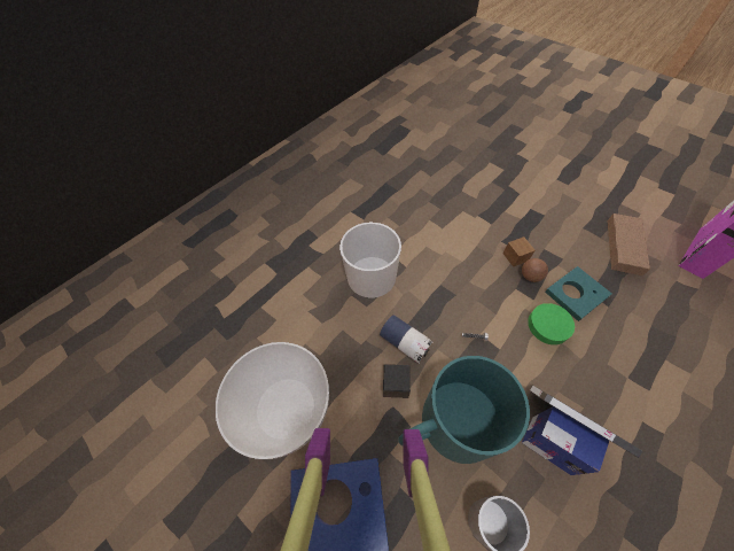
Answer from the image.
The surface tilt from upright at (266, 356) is 14 deg.
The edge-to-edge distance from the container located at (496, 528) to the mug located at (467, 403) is 3.1 cm.
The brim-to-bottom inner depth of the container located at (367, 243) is 7.3 cm.
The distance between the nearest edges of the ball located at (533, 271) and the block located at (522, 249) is 0.7 cm.
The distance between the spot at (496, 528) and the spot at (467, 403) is 12.1 cm.
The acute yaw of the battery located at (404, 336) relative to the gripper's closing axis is 38 deg.
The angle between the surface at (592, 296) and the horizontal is 1 deg.
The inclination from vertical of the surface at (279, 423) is 90 deg.
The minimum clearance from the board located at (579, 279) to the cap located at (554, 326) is 1.0 cm.
